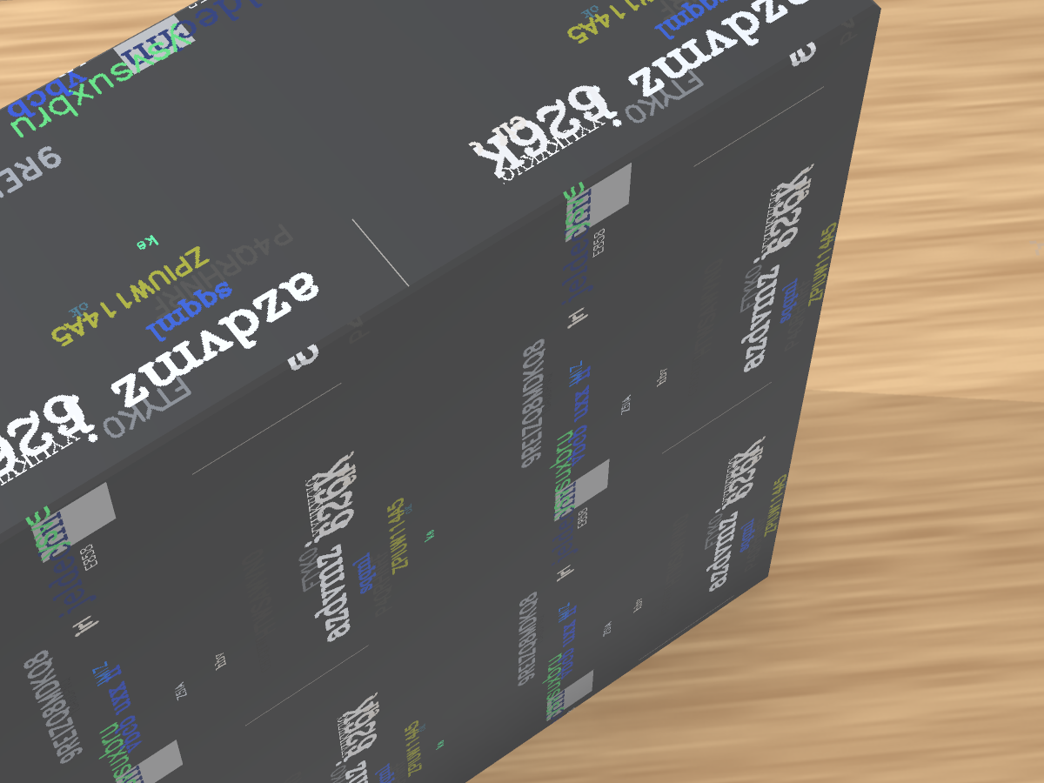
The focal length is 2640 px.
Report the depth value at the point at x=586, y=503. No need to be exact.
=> 455 millimetres
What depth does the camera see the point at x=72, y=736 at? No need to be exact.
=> 395 millimetres
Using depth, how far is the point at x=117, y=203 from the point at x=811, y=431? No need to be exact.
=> 235 millimetres
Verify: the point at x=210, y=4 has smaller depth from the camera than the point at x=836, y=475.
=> yes
